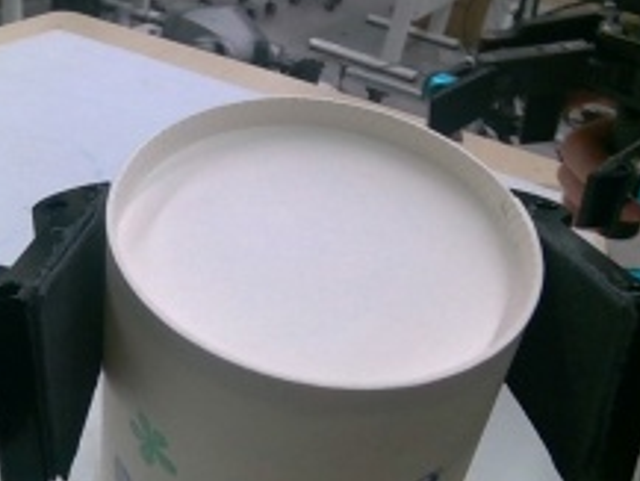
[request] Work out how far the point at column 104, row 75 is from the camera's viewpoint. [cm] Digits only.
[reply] 52.2
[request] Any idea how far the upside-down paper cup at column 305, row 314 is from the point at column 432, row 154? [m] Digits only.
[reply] 0.033
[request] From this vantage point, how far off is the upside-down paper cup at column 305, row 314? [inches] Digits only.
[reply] 2.7
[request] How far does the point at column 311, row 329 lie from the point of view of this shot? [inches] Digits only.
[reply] 2.7
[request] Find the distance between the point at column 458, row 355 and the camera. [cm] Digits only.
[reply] 6.9
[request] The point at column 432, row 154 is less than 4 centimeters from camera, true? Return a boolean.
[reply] False
